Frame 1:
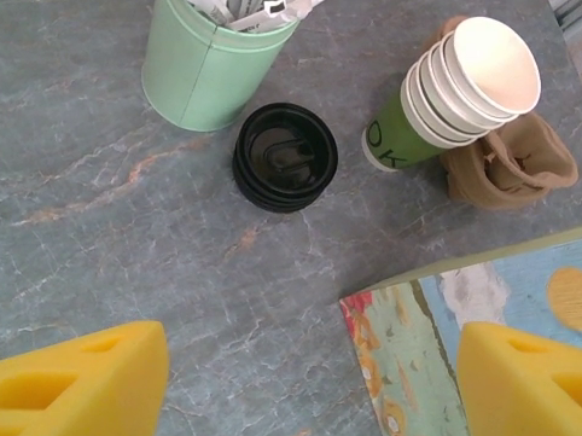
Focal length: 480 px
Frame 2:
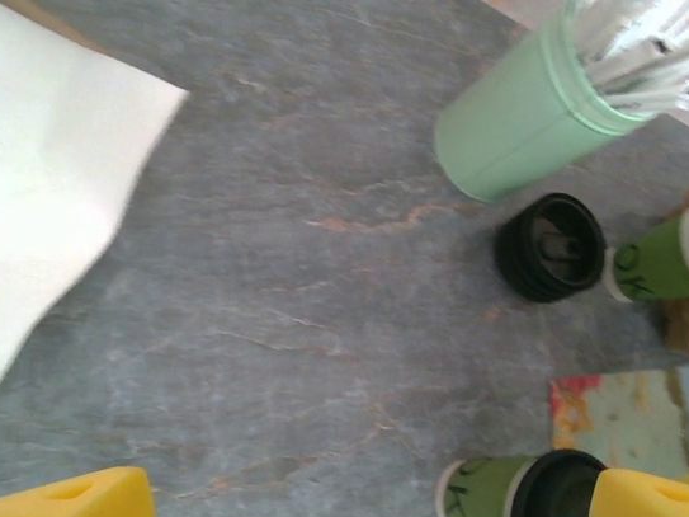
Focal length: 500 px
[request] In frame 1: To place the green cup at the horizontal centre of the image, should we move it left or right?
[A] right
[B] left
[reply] A
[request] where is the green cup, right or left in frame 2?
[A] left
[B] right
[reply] B
